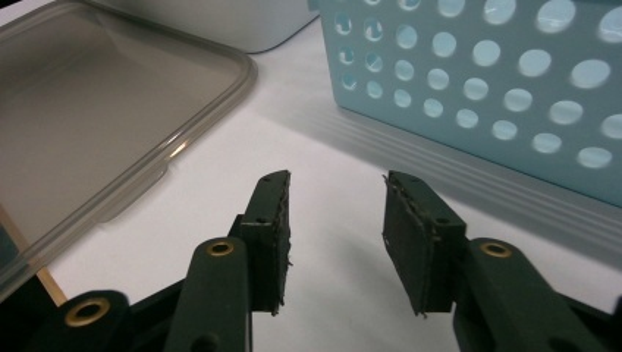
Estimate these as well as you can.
Which is farther from the spot the photo was taken from, the spot at column 131, row 242 or the spot at column 588, row 56?
Answer:
the spot at column 131, row 242
camera to the spot at column 143, row 126 distance pls
Answer:
approx. 20.1 centimetres
Find the distance between the spot at column 323, row 90 and the camera.
Answer:
approx. 19.8 centimetres
Looking at this photo, what's the depth of the spot at column 462, row 82?
Answer:
approx. 12.4 centimetres
If you measured straight from the spot at column 143, row 126 to the spot at column 84, row 144 with a ruler, what would you get?
Answer:
approx. 3.7 centimetres
the camera and the spot at column 427, row 116 more than 8 centimetres apart?
Answer:
yes
How far off is the spot at column 84, row 144 from whoever took this picture?
Answer:
approx. 19.8 centimetres
